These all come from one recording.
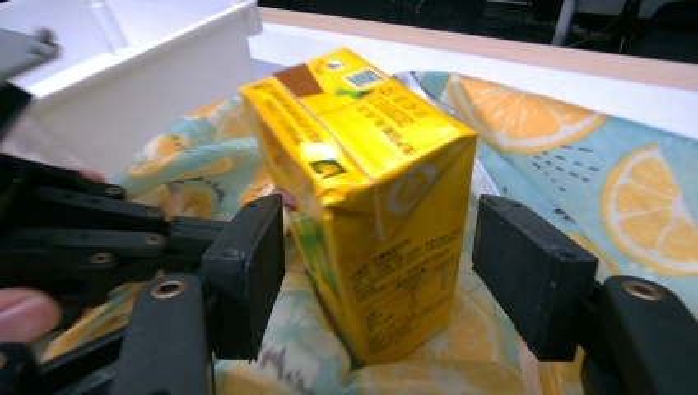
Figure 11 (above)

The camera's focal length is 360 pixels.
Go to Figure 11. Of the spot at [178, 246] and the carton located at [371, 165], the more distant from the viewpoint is the spot at [178, 246].
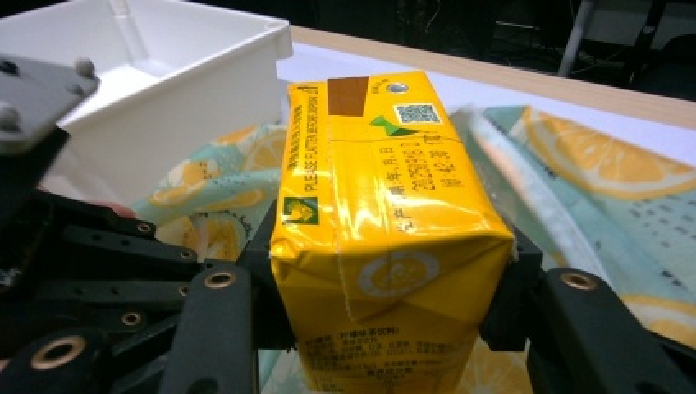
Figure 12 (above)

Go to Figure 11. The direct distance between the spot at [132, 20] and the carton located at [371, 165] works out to 46.3 cm.
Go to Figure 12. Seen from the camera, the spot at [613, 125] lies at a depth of 27.6 cm.
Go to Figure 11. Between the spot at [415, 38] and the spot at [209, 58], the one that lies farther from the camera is the spot at [415, 38].
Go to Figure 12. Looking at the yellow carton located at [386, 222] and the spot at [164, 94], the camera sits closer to the yellow carton located at [386, 222].
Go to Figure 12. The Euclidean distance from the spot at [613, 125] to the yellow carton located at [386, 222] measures 29.7 cm.
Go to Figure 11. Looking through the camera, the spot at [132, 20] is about 41.4 cm away.
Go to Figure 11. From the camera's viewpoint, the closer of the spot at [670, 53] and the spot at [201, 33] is the spot at [201, 33].
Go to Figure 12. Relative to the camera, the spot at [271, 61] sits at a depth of 28.0 cm.
